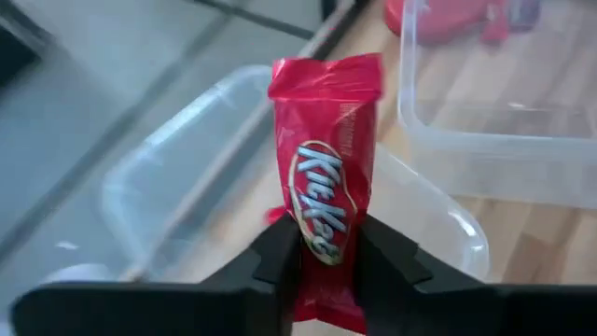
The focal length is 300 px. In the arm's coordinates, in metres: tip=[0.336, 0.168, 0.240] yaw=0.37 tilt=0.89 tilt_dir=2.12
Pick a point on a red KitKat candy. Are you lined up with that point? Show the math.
Red KitKat candy: at (325, 187)
Going straight down, the gripper lands at: (328, 223)
Error right in the picture ≈ 0.004 m
Error up in the picture ≈ -0.001 m
Picture right, in the arm's axes = (cos(yaw), sin(yaw)) = (cos(0.37), sin(0.37)) = (0.932, 0.362)
Picture up, in the arm's axes = (-sin(yaw), cos(yaw)) = (-0.362, 0.932)
Move = error right · picture right + error up · picture up = 0.004 · (0.932, 0.362) + (-0.001) · (-0.362, 0.932) = (0.004, 0.001) m
Target = tip + move = (0.336, 0.168) + (0.004, 0.001) = (0.340, 0.169) m
Distance to move = √(0.004² + 0.001²) = 0.004 m
Lined up (within 0.02 m)? 0.004 < 0.02, so yes
